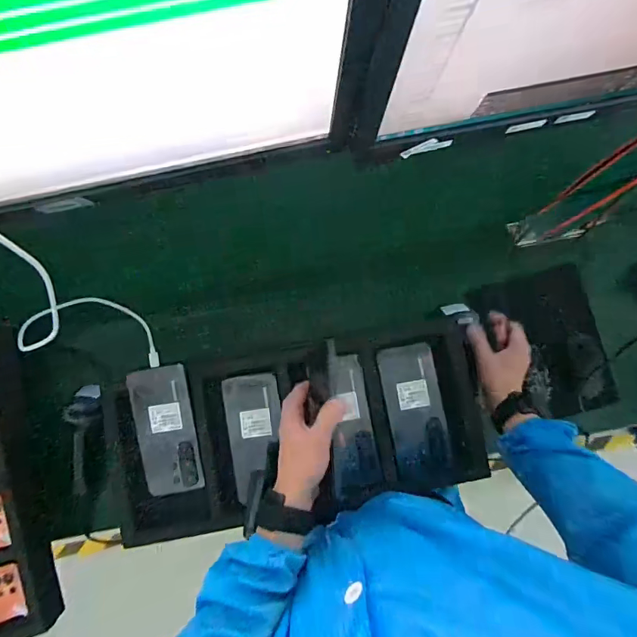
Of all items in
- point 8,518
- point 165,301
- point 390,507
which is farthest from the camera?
point 8,518

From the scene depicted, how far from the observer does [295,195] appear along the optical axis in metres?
0.552

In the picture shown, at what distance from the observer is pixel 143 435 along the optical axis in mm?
572

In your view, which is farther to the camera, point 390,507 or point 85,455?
point 85,455

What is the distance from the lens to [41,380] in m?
0.694

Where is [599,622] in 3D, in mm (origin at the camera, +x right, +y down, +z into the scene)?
(182, 197, 279)

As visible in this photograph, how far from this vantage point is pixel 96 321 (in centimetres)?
73.1

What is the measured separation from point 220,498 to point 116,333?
0.357 meters

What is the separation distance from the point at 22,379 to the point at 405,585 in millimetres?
656

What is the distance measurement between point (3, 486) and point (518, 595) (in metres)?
0.735

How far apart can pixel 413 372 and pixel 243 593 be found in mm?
329

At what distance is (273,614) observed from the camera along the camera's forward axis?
378mm

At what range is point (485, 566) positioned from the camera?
13.44 inches

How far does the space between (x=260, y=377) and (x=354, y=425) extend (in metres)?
0.143

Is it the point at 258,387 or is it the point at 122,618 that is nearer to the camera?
the point at 258,387

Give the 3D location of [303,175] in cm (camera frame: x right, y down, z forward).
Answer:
(-1.9, -18.0, 54.1)

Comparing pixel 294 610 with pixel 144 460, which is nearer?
pixel 294 610

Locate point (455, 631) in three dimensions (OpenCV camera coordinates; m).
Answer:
(0.097, 0.221, 0.304)

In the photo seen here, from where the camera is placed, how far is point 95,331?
72.9 centimetres

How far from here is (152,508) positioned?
56.7 centimetres

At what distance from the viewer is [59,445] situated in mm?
688

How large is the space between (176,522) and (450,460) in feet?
1.210

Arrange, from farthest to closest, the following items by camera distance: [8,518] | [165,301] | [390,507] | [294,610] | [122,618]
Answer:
[122,618], [8,518], [165,301], [390,507], [294,610]
